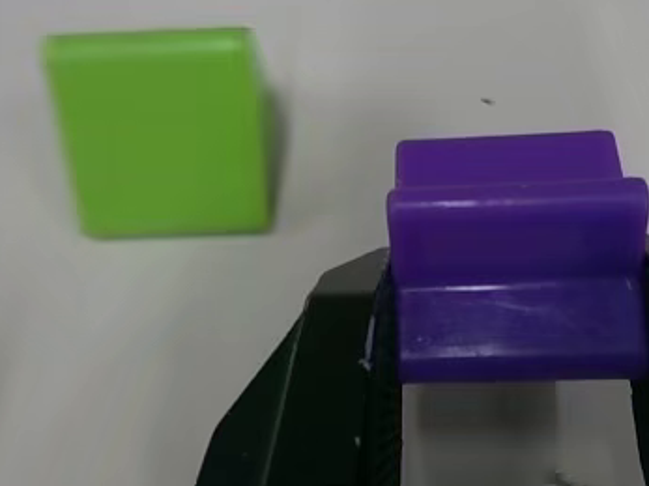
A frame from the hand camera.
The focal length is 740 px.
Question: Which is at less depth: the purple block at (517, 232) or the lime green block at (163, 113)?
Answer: The purple block.

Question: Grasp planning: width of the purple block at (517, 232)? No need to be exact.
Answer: 1 in.

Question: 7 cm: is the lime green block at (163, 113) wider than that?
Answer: No.

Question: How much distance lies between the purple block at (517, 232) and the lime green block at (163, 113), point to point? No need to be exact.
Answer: 3 in.

